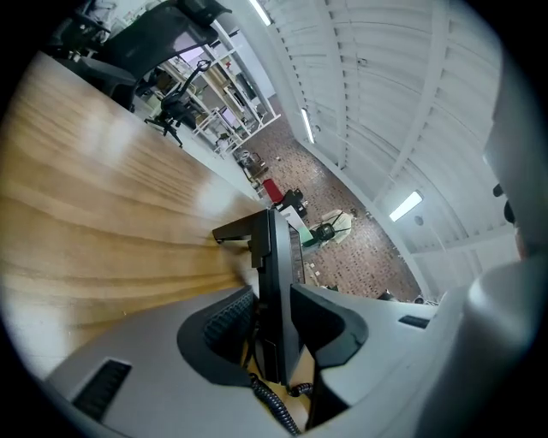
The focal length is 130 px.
Q1. How far are the black handset near column 276, row 282 and the spot at pixel column 331, row 245 from each other? Measure in m. Answer in JSON.
A1. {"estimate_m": 3.39}

Q2. Which sits further from the lens, the spot at pixel column 244, row 174 or the black handset near column 276, row 282? Answer in JSON.
A2. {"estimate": "spot at pixel column 244, row 174"}

Q3. Distance of the spot at pixel column 218, row 134 from the lens? Measure in m. Answer in JSON.
A3. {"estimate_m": 3.07}

Q4. Is the spot at pixel column 341, row 257 in excess of 4 m from the lens? Answer in JSON.
A4. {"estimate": false}

Q5. Where along the depth axis is the spot at pixel column 204, row 106, counting from the camera? Measure in m. Answer in JSON.
A5. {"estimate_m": 2.03}

Q6. Is the spot at pixel column 331, row 245 less than 4.7 m from the camera? Answer in JSON.
A6. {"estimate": true}

Q7. What's the distance from my viewpoint to the spot at pixel column 265, row 155? Measure in m. Answer in JSON.
A7. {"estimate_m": 5.00}

Q8. Looking at this photo, what's the depth of the spot at pixel column 318, row 101? Measure in m. Answer in JSON.
A8. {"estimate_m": 2.50}

